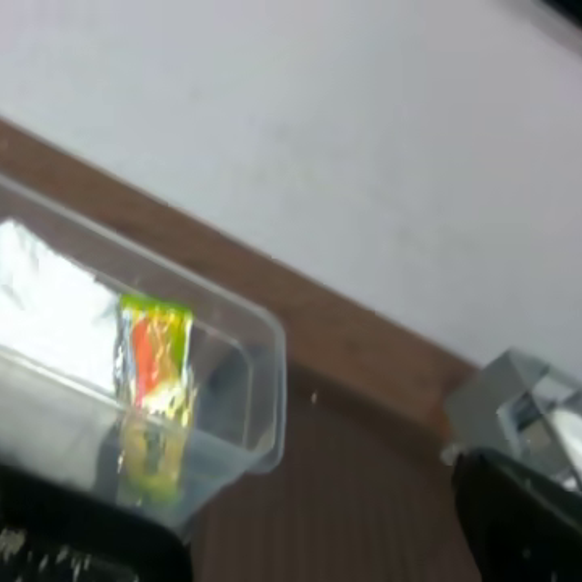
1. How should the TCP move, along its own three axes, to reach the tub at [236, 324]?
0.010 m right; 0.115 m down; 0.259 m forward.
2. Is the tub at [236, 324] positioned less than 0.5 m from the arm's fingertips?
Yes.
